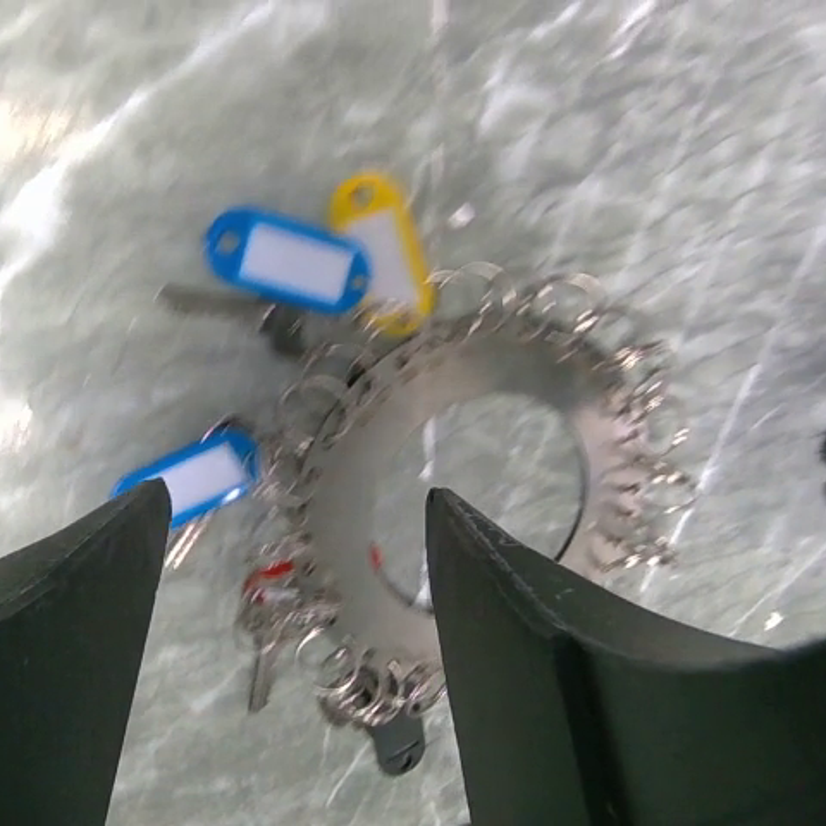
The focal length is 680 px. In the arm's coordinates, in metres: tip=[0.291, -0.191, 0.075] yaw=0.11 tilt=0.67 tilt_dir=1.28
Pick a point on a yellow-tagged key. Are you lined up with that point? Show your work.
Yellow-tagged key: at (370, 214)
Where the gripper would land if it went straight down: (242, 419)
Error right in the image ~ 0.038 m
Error up in the image ~ 0.061 m
Image right, in the arm's axes = (cos(yaw), sin(yaw)) = (cos(0.11), sin(0.11)) = (0.994, 0.110)
Image up, in the arm's axes = (-sin(yaw), cos(yaw)) = (-0.110, 0.994)
Move = error right * image right + error up * image up = 0.038 * (0.994, 0.110) + 0.061 * (-0.110, 0.994) = (0.031, 0.065) m
Target = tip + move = (0.291, -0.191) + (0.031, 0.065) = (0.322, -0.126) m
Distance to move = sqrt(0.031**2 + 0.065**2) = 0.072 m
Lined up (within 0.02 m)? 0.072 >= 0.02, so no
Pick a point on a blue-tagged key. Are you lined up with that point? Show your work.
Blue-tagged key: at (283, 258)
Where the gripper would land if it went straight down: (242, 419)
Error right in the image ~ 0.011 m
Error up in the image ~ 0.049 m
Image right, in the arm's axes = (cos(yaw), sin(yaw)) = (cos(0.11), sin(0.11)) = (0.994, 0.110)
Image up, in the arm's axes = (-sin(yaw), cos(yaw)) = (-0.110, 0.994)
Move = error right * image right + error up * image up = 0.011 * (0.994, 0.110) + 0.049 * (-0.110, 0.994) = (0.006, 0.050) m
Target = tip + move = (0.291, -0.191) + (0.006, 0.050) = (0.297, -0.141) m
Distance to move = sqrt(0.006**2 + 0.050**2) = 0.050 m
Lined up (within 0.02 m)? 0.050 >= 0.02, so no
